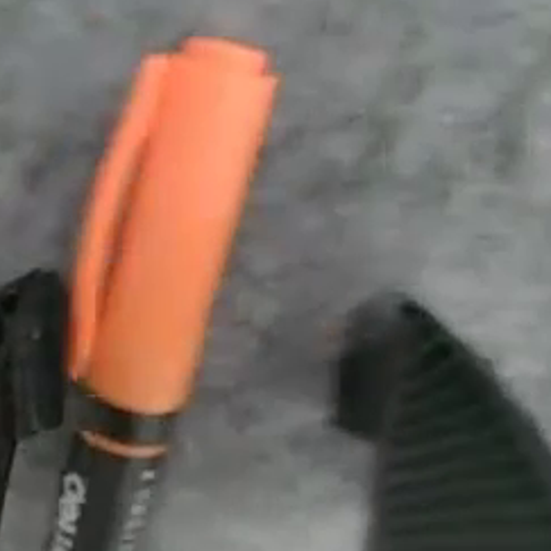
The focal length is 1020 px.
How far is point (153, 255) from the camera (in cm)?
11.1
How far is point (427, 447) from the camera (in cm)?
9.8
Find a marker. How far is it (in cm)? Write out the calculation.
Position in the image: (173, 173)
Opposite edges: (68, 347), (193, 382)
Apparent span = √((193 - 68)² + (382 - 347)²) = 130 px
True span ≈ 1.5 cm
Depth = focal length × true span / apparent span = 1020 × 1.5 / 130 = 11.8 cm
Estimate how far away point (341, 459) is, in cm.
11.9
